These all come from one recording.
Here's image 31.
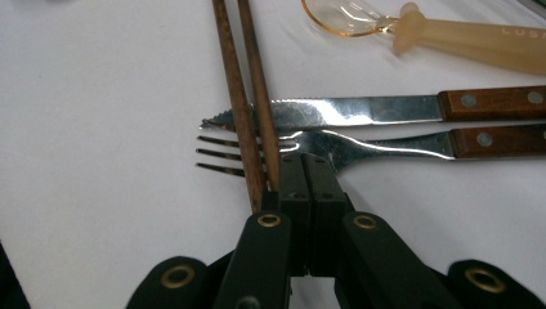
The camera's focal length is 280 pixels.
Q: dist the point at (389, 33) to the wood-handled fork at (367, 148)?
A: approx. 6.4 centimetres
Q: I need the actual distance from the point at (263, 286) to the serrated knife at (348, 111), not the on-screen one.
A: approx. 9.5 centimetres
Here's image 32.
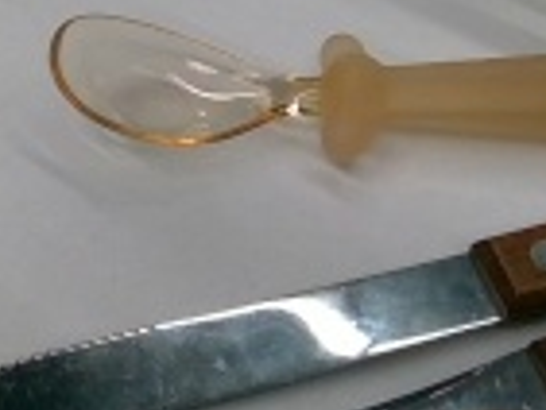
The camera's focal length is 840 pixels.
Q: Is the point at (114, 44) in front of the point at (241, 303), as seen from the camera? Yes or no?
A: no
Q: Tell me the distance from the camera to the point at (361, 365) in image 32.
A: approx. 13.3 centimetres
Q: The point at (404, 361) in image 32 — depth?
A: approx. 13.4 centimetres
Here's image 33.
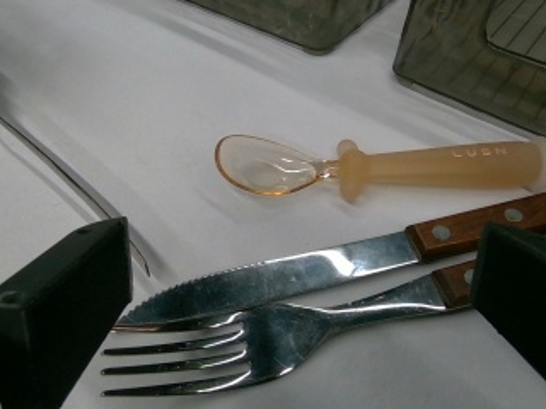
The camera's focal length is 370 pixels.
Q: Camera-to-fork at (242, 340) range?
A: approx. 11.8 centimetres
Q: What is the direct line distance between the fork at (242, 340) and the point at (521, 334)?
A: approx. 7.5 centimetres
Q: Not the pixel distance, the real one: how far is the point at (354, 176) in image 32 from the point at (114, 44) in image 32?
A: approx. 5.8 centimetres
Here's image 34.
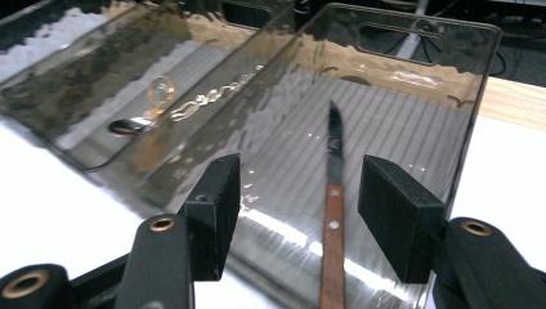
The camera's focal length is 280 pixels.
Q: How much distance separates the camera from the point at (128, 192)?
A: approx. 20.6 centimetres
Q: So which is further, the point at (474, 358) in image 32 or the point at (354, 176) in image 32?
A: the point at (354, 176) in image 32
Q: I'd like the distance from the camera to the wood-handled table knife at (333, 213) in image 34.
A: approx. 21.9 centimetres
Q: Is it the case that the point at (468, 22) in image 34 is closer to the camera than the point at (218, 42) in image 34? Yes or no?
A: yes
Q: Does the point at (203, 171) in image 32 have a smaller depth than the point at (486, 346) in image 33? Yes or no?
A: no
